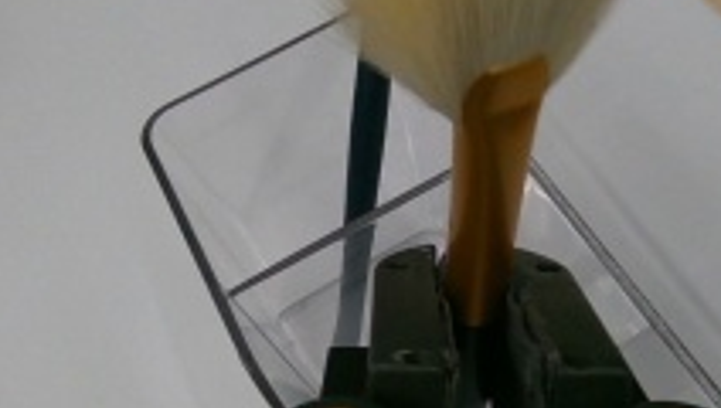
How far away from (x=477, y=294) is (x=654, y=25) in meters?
0.220

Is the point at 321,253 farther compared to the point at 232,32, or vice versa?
the point at 232,32

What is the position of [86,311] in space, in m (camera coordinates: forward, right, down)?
(0.257, -0.094, 0.037)

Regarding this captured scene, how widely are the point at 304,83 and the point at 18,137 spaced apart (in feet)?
0.623

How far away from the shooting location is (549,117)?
0.263 meters

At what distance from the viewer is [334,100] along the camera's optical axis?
0.173m

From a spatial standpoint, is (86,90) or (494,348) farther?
(86,90)

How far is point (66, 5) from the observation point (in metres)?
0.342

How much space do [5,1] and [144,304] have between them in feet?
0.602

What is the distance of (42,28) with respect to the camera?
0.337m

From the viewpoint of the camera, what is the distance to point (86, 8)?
1.112 ft

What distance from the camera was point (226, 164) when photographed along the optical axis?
16.9 centimetres

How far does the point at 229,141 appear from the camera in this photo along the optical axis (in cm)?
16.5

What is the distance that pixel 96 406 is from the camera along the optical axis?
23.7 cm

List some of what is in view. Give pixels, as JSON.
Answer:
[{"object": "brush", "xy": [484, 49]}]

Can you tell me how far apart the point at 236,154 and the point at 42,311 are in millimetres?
133

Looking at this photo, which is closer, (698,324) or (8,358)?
(698,324)

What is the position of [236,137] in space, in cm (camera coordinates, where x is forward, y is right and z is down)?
(16.6, -2.7, -1.4)
